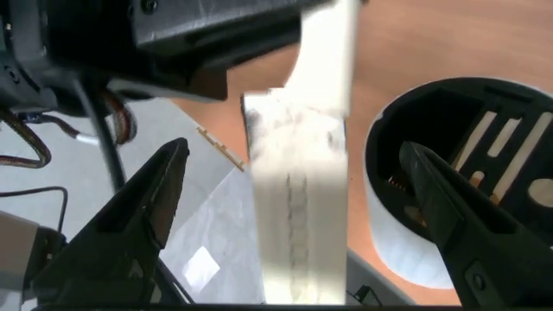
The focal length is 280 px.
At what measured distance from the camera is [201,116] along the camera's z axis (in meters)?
0.614

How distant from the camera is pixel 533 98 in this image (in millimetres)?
208

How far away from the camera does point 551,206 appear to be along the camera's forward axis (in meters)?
0.179

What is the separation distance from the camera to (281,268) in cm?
14.4

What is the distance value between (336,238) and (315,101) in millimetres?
65

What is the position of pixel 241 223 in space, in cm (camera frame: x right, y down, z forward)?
(-16.7, 35.3, 145.4)

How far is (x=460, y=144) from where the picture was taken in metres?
0.215

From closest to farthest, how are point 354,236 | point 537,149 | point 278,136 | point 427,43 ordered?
point 278,136, point 537,149, point 354,236, point 427,43

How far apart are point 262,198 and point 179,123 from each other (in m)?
1.091

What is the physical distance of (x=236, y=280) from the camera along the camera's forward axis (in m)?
1.364

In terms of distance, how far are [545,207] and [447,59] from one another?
379 millimetres

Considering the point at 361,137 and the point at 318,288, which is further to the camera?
the point at 361,137

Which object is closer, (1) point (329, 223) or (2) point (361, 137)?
(1) point (329, 223)

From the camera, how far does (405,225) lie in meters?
0.201

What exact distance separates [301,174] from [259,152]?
0.021 meters

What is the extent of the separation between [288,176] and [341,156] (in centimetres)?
2.5

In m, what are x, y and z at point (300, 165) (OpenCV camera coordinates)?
(0.012, 0.005, 0.126)

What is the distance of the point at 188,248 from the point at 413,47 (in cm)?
143.8

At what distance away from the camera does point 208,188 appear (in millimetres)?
1500

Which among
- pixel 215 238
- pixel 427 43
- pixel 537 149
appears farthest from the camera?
pixel 215 238

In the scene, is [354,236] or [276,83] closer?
[354,236]

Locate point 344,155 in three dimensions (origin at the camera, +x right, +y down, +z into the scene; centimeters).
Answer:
(3.1, 0.0, 12.5)

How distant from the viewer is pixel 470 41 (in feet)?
1.582
